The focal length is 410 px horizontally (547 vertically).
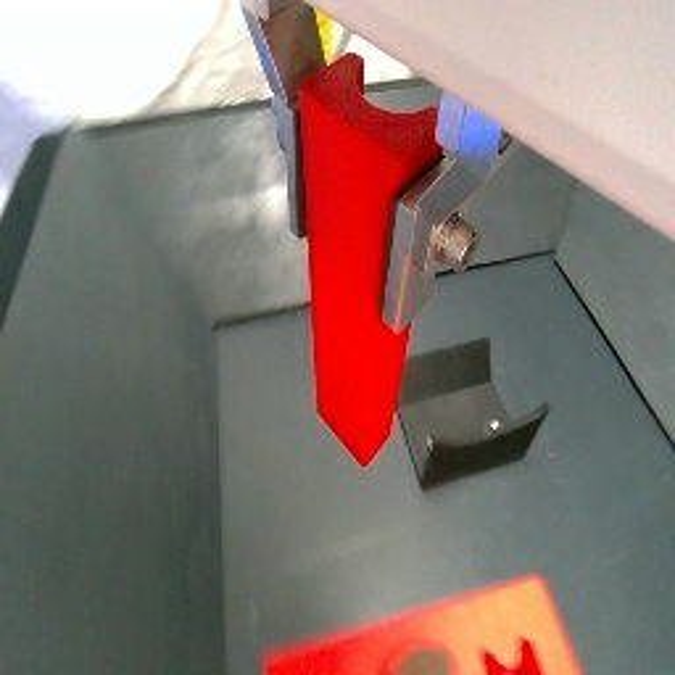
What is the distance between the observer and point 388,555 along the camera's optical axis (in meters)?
0.399

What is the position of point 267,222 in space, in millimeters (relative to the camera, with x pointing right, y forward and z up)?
(-81, 543, 116)

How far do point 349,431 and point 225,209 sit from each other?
37.8 centimetres

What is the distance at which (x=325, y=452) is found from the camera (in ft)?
1.494

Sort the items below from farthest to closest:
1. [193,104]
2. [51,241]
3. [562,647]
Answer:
[193,104] → [51,241] → [562,647]

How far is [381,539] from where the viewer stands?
40.7 centimetres

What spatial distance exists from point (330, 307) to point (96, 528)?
0.841 ft

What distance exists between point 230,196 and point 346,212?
0.431 m

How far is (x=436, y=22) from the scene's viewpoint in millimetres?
72

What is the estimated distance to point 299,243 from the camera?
1.808ft

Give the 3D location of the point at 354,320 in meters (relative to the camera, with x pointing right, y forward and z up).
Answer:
(0.010, 0.169, 0.006)

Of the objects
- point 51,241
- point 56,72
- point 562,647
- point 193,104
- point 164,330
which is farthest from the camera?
point 193,104

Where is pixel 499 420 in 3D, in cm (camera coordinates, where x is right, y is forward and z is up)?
(19.2, 46.6, -6.8)

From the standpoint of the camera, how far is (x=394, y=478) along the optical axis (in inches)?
17.30

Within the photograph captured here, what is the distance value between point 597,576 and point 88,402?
48.1cm

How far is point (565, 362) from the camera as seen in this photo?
1.691 ft

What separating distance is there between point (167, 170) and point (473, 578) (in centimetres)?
49.5

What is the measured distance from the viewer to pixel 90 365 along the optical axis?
1.215 feet

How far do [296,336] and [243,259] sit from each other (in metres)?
0.102

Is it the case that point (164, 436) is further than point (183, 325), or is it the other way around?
point (183, 325)

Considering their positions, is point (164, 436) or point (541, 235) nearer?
point (164, 436)

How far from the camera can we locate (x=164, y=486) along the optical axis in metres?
0.377
